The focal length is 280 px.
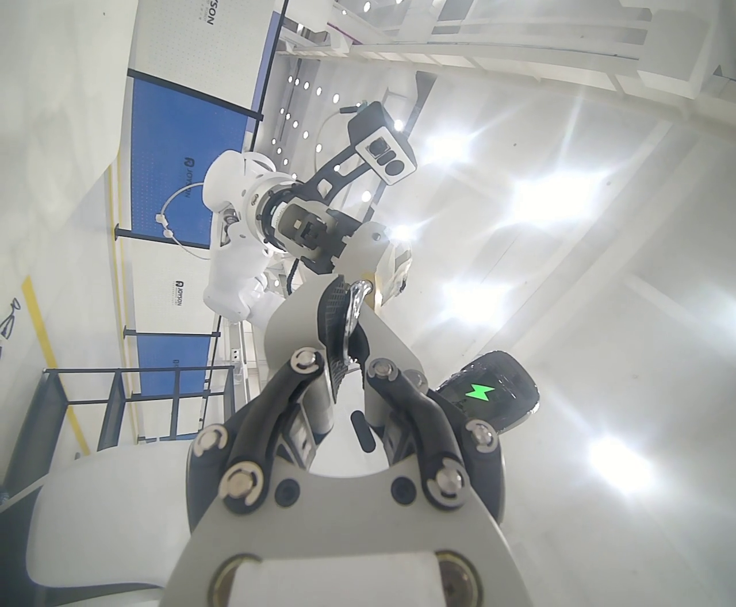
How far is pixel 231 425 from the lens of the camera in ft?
0.26

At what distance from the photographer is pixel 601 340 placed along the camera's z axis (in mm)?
2785

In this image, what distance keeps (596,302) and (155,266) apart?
4822mm

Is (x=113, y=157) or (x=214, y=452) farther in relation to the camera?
(x=113, y=157)

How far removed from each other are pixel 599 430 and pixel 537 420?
613 millimetres

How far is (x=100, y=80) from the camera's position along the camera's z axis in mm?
333

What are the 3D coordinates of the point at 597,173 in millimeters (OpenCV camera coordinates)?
(2701, -1454, 2914)

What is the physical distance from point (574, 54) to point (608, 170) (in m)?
1.26

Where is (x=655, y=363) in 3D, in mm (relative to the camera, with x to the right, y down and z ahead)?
(2866, 579, 2431)

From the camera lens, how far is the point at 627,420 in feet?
8.36

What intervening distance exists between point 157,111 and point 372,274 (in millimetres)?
3008

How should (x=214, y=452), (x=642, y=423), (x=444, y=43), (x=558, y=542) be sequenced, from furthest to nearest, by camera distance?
(x=444, y=43) > (x=558, y=542) > (x=642, y=423) > (x=214, y=452)

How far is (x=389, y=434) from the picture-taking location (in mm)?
90

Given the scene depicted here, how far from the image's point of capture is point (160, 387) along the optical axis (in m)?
3.67

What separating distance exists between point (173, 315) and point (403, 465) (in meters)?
4.01

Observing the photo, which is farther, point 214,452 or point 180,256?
point 180,256

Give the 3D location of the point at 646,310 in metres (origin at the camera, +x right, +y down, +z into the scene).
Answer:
(2.845, 0.068, 2.521)

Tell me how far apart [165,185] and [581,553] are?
5.73 m

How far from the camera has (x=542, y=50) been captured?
2.82 metres

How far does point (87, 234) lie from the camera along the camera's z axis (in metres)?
2.03

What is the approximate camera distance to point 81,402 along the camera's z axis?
6.474 ft

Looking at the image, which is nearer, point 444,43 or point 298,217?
point 298,217

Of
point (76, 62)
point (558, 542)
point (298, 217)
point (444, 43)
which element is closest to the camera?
point (298, 217)
